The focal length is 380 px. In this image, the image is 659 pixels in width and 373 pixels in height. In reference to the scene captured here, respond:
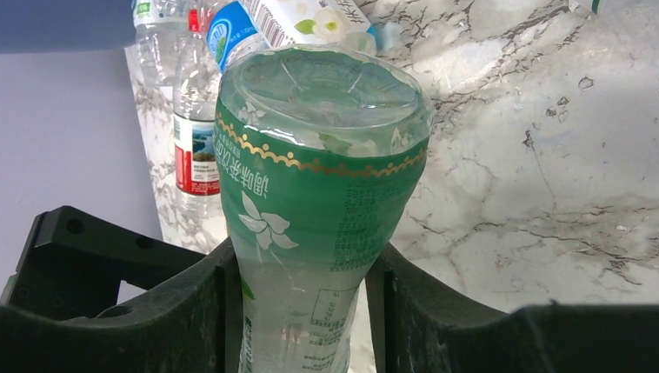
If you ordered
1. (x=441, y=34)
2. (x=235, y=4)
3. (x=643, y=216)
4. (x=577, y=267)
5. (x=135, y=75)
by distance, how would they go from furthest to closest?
1. (x=135, y=75)
2. (x=235, y=4)
3. (x=441, y=34)
4. (x=577, y=267)
5. (x=643, y=216)

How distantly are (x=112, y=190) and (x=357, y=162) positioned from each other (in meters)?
0.774

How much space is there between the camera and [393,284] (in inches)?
3.66

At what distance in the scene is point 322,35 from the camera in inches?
8.68

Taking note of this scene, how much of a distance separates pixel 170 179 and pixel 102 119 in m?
0.210

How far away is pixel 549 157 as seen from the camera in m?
0.192

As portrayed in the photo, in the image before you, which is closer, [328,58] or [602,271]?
[328,58]

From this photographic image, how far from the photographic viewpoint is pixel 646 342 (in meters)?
0.032

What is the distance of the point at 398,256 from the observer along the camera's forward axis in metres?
0.110

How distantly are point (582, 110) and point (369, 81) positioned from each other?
129mm

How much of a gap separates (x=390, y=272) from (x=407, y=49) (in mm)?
183

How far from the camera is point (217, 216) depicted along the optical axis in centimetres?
52.4

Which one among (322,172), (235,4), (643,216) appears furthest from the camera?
(235,4)

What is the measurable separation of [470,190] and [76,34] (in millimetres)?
517

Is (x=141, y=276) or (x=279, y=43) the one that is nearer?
(x=141, y=276)

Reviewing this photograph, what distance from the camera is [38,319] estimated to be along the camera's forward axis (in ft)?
0.131

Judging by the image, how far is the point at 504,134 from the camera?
0.206 meters

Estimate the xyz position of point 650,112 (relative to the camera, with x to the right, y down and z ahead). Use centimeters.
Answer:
(13.5, -3.1, 15.9)

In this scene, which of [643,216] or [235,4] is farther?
[235,4]

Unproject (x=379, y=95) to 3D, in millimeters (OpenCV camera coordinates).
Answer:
(14, -25, 103)

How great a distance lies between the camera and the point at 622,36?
0.161 metres

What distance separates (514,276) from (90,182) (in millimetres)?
745

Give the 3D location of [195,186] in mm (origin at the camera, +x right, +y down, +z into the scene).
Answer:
(-151, 0, 420)
